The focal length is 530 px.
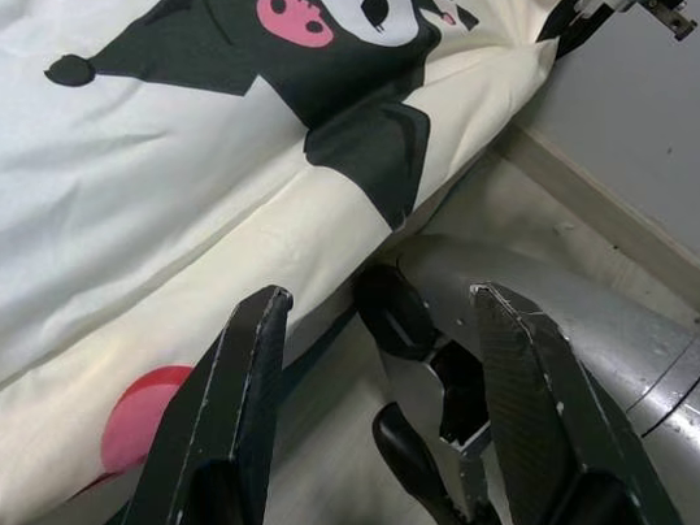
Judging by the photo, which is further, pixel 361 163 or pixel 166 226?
pixel 361 163

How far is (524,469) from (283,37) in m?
0.22

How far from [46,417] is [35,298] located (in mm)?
41

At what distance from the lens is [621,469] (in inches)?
2.72

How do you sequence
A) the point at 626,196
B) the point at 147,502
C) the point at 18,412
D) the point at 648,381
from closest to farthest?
1. the point at 147,502
2. the point at 18,412
3. the point at 648,381
4. the point at 626,196

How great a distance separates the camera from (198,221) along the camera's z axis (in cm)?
22.3

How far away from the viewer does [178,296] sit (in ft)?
0.69

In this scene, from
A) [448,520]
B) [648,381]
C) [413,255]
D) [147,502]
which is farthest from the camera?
[448,520]

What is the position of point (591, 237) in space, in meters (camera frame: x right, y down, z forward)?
(0.461, -0.048, 1.018)

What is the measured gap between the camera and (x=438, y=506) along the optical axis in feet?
1.92

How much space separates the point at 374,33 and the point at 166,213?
5.84 inches

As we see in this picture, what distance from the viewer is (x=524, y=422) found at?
8.6cm

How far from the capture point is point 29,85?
20.8 centimetres

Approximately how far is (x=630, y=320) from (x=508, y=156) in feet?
2.38

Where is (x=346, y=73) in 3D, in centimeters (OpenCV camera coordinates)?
(-0.2, -9.5, 26.4)

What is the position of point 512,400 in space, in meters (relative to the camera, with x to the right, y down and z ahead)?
(0.028, 0.024, 0.091)

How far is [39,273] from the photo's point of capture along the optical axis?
7.31 inches

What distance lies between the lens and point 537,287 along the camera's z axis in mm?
334

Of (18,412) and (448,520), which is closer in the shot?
(18,412)

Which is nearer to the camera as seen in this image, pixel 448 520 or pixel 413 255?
pixel 413 255

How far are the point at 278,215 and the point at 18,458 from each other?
0.434 ft

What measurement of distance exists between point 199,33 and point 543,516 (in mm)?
232

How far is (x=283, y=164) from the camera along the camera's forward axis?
247mm
